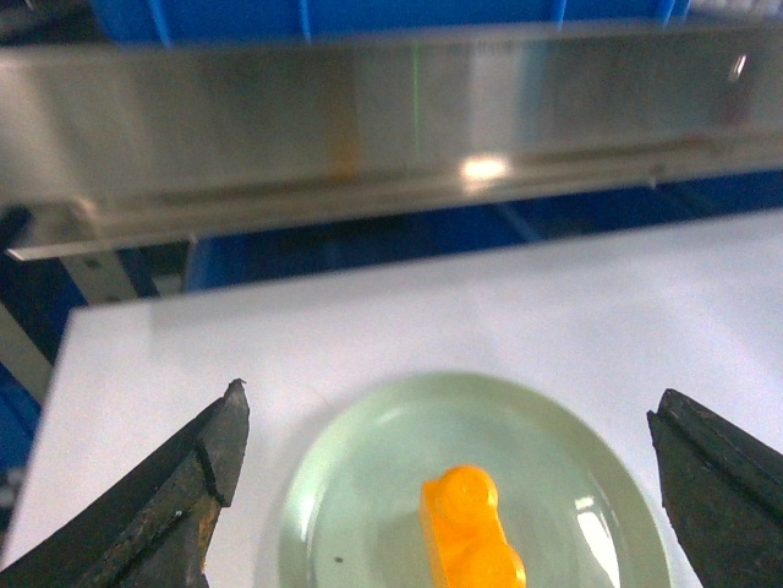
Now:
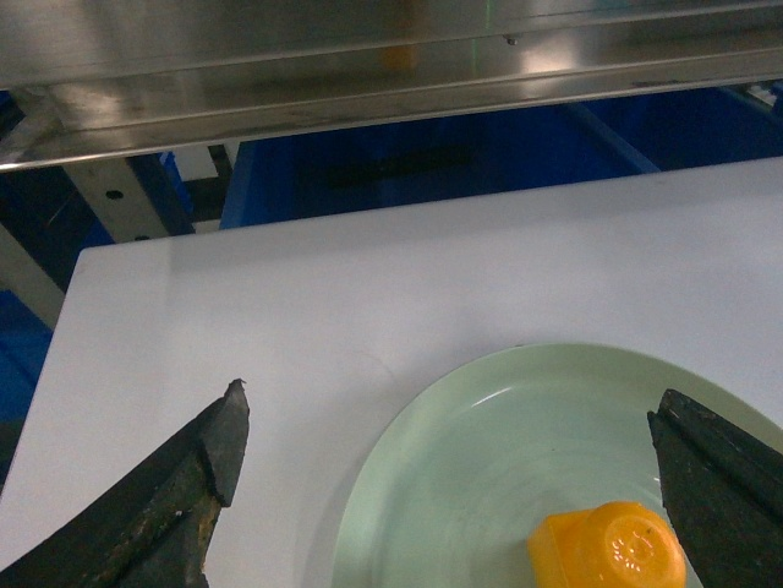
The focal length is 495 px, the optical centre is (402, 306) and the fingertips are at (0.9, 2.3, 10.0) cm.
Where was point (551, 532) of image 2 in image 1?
[426, 493]
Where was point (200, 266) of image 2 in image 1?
[175, 322]
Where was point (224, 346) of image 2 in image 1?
[195, 383]
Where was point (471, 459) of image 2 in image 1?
[382, 458]
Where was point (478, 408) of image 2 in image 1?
[388, 422]
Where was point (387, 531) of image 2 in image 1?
[318, 512]
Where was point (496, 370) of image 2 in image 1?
[401, 394]
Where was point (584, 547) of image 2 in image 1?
[441, 496]
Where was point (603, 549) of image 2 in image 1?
[451, 493]
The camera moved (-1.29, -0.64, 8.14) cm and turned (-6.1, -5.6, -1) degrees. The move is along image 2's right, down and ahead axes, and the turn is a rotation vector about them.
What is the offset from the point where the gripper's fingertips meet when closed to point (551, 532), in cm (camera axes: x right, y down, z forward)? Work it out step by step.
In image 1: (426, 493)
Lens distortion: small
Corrected for the turn = (426, 493) rotated by (6.1, 5.6, 1) degrees = (471, 437)
Shift in y = 437 − 532 = -95 px
Pixels from centre = 437 − 306 = 131 px
Depth = (focal length × move down − pixels from centre × move ahead) / shift = (495 × (-0.64) − 131 × 8.14) / (-95) = (-316.8 − 1066.34) / (-95) = -1383.14 / (-95) = 14.6 cm
Right of the camera = (x − centre x) × depth / focal length = (551 − 402) × 14.6 / 495 = 4.4 cm
Down from the camera = (y − centre y) × depth / focal length = (532 − 306) × 14.6 / 495 = 6.7 cm
Offset = (right, down, depth) − fingertips = (4.4, 6.7, 14.6) − (0.9, 2.3, 10.0) = (3.5, 4.4, 4.6) cm
Would the fingertips close on that exact spot? no
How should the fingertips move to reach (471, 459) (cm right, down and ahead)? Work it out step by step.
In image 1: (382, 458)
Lens distortion: small
Corrected for the turn = (382, 458) rotated by (6.1, 5.6, 1) degrees = (428, 402)
Shift in y = 402 − 459 = -57 px
Pixels from centre = 402 − 306 = 96 px
Depth = (focal length × move down − pixels from centre × move ahead) / shift = (495 × (-0.64) − 96 × 8.14) / (-57) = (-316.8 − 781.44) / (-57) = -1098.24 / (-57) = 19.3 cm
Right of the camera = (x − centre x) × depth / focal length = (471 − 402) × 19.3 / 495 = 2.7 cm
Down from the camera = (y − centre y) × depth / focal length = (459 − 306) × 19.3 / 495 = 6.0 cm
Offset = (right, down, depth) − fingertips = (2.7, 6.0, 19.3) − (0.9, 2.3, 10.0) = (1.8, 3.7, 9.3) cm
Would the fingertips close on that exact spot? no
